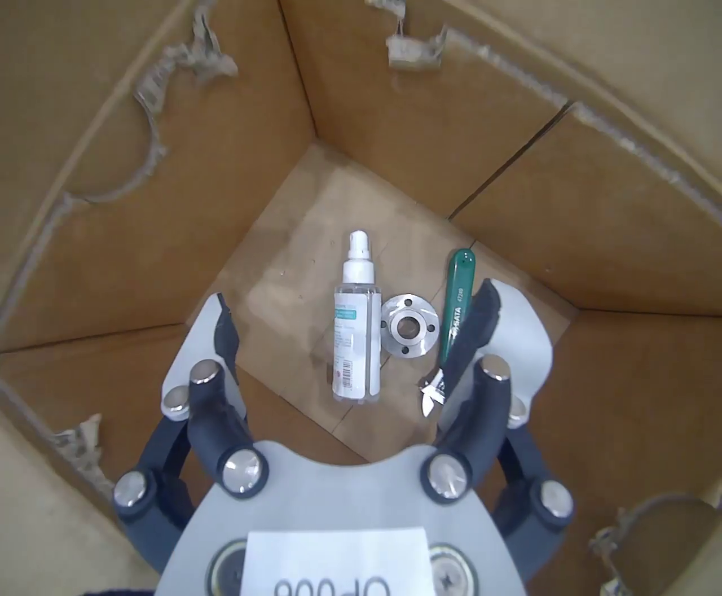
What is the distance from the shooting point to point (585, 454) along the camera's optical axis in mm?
141

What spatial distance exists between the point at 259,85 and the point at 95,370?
18.9 centimetres

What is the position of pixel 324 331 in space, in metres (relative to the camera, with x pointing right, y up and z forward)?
(-0.026, -0.043, 0.250)

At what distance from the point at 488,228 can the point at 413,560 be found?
217mm

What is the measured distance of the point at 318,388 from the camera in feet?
0.817

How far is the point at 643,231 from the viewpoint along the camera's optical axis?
0.390ft

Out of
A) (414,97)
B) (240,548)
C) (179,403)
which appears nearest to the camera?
(240,548)

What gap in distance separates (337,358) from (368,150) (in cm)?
16.6

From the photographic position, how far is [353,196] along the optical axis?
0.827ft

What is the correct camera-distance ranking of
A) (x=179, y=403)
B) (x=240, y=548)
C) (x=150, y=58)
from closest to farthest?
(x=240, y=548), (x=179, y=403), (x=150, y=58)

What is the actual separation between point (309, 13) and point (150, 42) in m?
0.073

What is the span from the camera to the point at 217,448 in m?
0.063

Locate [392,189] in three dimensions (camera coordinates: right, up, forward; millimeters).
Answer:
(37, 87, 250)

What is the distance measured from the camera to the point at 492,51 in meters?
0.092

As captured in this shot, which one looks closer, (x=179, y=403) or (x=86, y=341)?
(x=179, y=403)

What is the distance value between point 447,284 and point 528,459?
181mm

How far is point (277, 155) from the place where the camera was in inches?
8.48

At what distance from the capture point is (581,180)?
11.8 cm

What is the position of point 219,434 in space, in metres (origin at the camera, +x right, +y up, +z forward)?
(-0.033, -0.037, 0.065)

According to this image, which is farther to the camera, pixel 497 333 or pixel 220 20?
pixel 220 20

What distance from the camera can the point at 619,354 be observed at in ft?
0.518

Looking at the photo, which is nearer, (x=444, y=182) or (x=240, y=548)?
(x=240, y=548)

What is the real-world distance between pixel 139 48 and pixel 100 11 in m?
0.018
